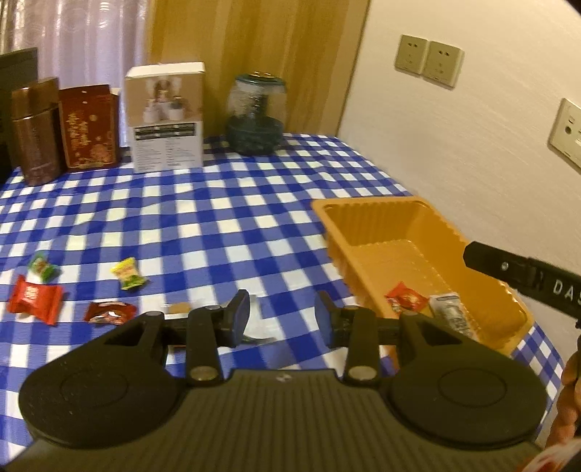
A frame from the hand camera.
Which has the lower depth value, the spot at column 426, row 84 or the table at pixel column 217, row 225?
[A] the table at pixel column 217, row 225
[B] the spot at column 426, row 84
A

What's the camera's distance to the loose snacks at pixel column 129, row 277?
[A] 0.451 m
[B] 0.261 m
B

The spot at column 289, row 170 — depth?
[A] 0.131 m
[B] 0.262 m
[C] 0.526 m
C

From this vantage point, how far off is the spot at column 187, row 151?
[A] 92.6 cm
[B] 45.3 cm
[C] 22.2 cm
B

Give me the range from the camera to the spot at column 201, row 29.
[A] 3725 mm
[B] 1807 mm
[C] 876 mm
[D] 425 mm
D

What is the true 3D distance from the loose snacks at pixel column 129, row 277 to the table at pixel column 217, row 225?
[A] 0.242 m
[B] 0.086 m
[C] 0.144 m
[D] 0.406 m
C

